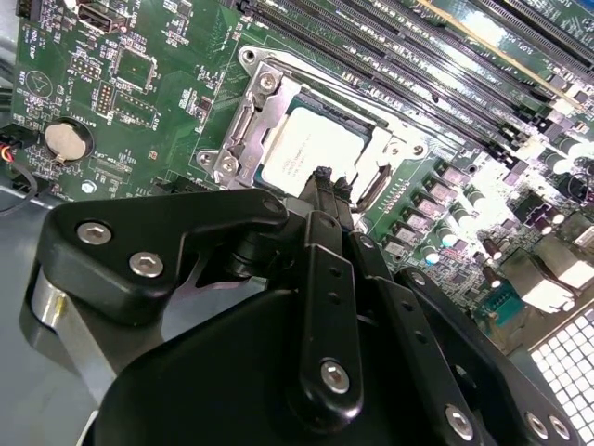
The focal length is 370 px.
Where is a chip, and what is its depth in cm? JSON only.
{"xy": [303, 148], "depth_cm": 18.0}
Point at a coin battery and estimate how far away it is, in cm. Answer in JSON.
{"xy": [68, 140], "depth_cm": 18.3}
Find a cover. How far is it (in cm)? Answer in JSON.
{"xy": [243, 124], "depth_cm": 17.6}
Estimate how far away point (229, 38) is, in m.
0.16
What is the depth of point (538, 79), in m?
0.17
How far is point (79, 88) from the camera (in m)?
0.17
